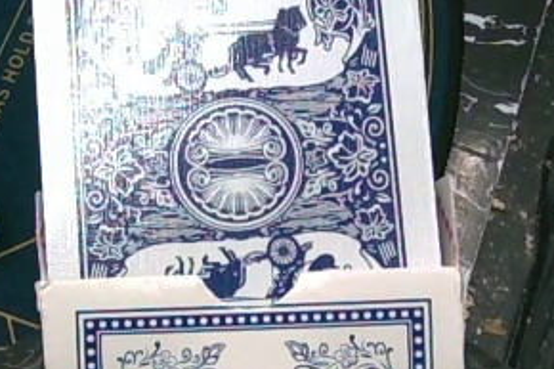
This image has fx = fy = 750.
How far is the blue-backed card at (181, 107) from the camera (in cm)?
12.3
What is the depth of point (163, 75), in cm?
12.3
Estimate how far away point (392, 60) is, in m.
0.12
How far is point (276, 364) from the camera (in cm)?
11.5
